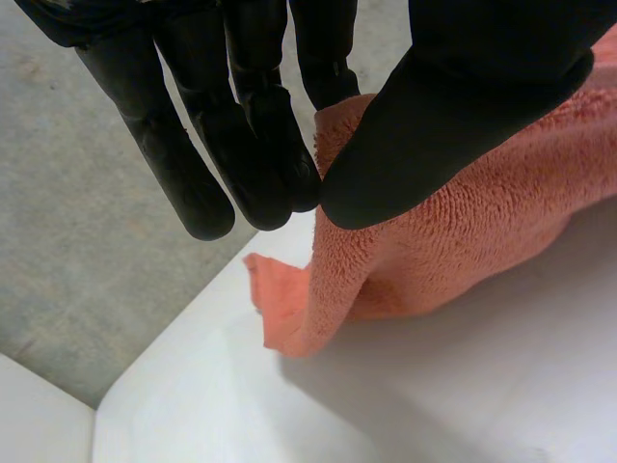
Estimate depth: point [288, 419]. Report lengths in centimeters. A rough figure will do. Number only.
30
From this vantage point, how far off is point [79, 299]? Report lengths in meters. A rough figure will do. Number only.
0.59
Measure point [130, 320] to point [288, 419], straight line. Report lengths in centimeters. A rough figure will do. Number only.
43
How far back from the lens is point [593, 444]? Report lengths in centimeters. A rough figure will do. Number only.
17
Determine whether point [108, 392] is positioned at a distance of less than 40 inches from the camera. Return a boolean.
true
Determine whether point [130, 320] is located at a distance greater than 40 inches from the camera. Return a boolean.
false
